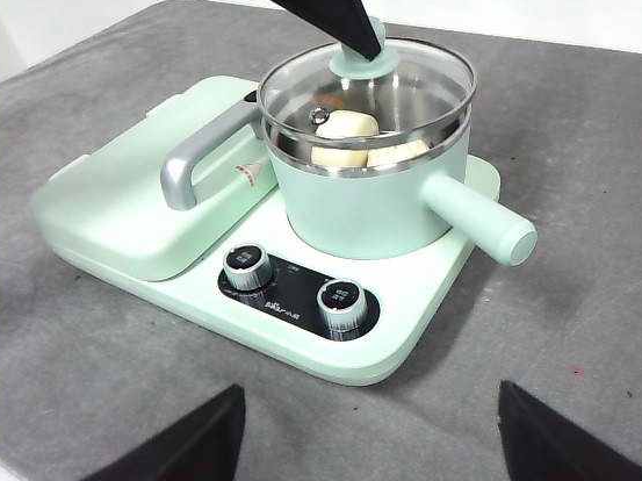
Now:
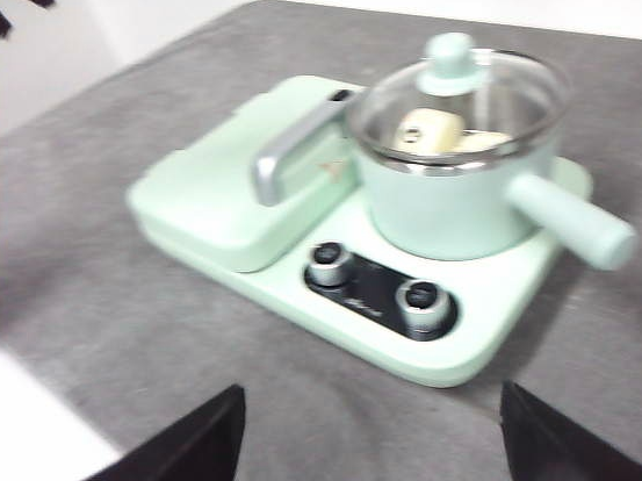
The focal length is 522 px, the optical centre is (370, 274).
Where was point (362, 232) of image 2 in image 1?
[281, 235]
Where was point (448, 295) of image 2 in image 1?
[366, 294]
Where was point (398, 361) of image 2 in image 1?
[317, 363]
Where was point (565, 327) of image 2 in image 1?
[481, 319]
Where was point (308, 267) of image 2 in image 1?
[224, 272]
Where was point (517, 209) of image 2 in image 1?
[430, 209]
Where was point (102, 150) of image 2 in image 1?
[3, 156]
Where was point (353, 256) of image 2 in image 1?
[271, 259]
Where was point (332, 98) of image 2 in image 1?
[249, 99]
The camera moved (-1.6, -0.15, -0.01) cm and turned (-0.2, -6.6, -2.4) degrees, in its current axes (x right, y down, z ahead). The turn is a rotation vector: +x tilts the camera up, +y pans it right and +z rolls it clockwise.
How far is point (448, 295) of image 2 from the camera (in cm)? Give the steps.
In image 1: (366, 294)
Lens distortion: small
Corrected for the turn = (366, 294) rotated by (0.2, 6.6, 2.4) degrees = (426, 293)
Parallax in x = 426 − 448 = -22 px
Pixels from centre = 426 − 370 = 56 px
Depth = (focal length × move right − pixels from centre × move ahead) ÷ parallax = (522 × (-1.6) − 56 × (-0.01)) ÷ (-22) = (-835.2 − (-0.56)) ÷ (-22) = -834.64 ÷ (-22) = 37.9 cm
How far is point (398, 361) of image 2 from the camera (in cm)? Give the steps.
In image 1: (317, 363)
Lens distortion: small
Corrected for the turn = (317, 363) rotated by (0.2, 6.6, 2.4) degrees = (374, 360)
Parallax in x = 374 − 398 = -24 px
Pixels from centre = 374 − 370 = 4 px
Depth = (focal length × move right − pixels from centre × move ahead) ÷ parallax = (522 × (-1.6) − 4 × (-0.01)) ÷ (-24) = (-835.2 − (-0.04)) ÷ (-24) = -835.16 ÷ (-24) = 34.8 cm
